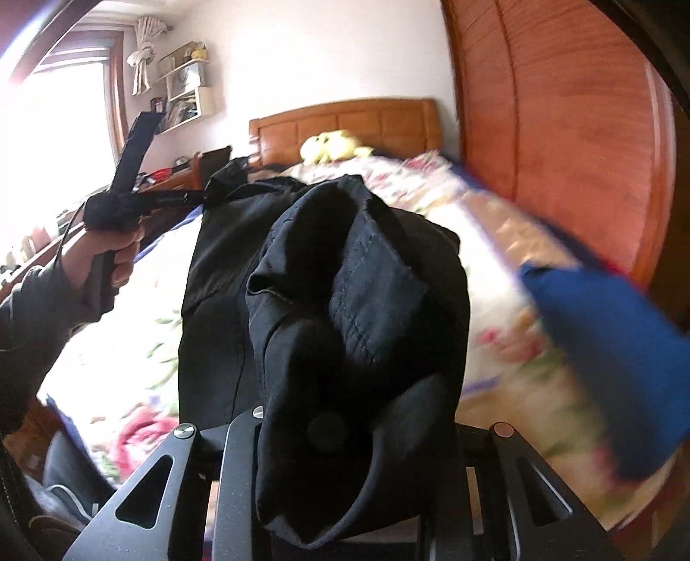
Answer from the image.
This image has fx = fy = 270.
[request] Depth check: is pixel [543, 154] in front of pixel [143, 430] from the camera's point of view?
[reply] No
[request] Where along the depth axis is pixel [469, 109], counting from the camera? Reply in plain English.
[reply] Roughly 104.1 centimetres.
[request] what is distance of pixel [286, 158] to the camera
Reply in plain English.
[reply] 166.6 centimetres, roughly.
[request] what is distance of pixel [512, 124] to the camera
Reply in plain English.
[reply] 66.6 centimetres or so.
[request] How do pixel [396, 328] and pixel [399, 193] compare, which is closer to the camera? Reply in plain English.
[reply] Looks like pixel [396, 328].
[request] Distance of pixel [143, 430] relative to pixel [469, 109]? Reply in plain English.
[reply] My estimate is 169.0 centimetres.
